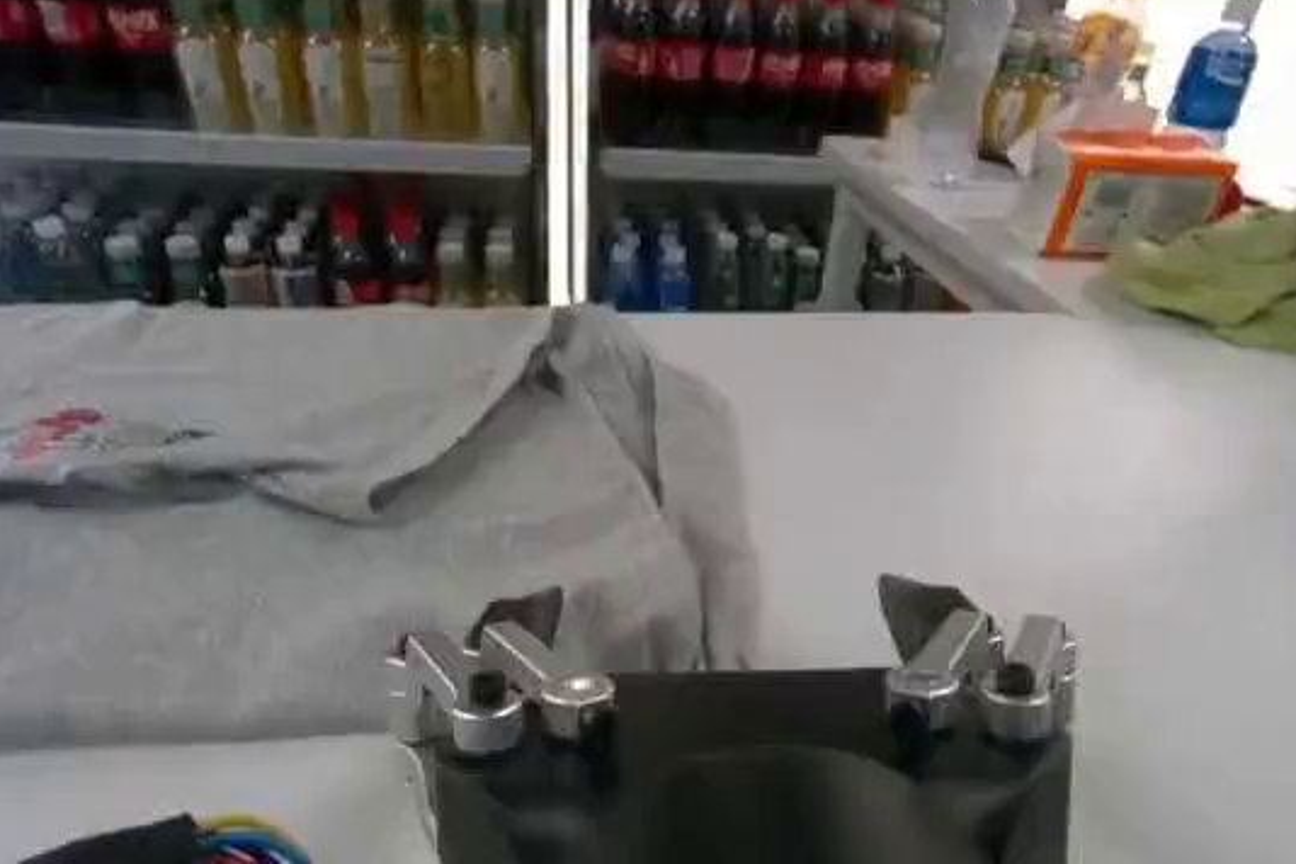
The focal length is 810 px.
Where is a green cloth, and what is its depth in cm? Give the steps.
Pixel: (1243, 263)
Edges: (1230, 216), (1263, 348)
Span in the image = √((1263 - 1230)² + (348 - 216)²) = 136 px
Physical span ≈ 9.5 cm
Distance from the camera = focal length · physical span / span in the image = 810 · 9.5 / 136 = 56.6 cm
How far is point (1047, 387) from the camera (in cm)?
45.1
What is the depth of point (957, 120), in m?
0.827
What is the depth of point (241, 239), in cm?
112.3
